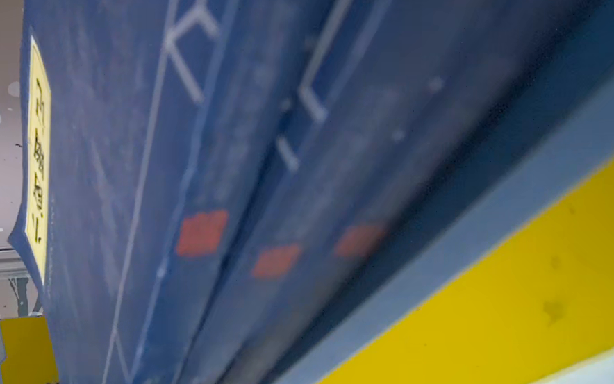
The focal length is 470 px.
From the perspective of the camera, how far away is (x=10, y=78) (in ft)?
1.49

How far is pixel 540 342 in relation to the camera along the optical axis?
200 mm

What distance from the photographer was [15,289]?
731mm

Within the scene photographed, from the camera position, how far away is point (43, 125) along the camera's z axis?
13.0 cm

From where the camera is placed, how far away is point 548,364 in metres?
0.20

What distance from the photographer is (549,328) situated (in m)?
0.20

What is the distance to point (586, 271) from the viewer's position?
187 mm
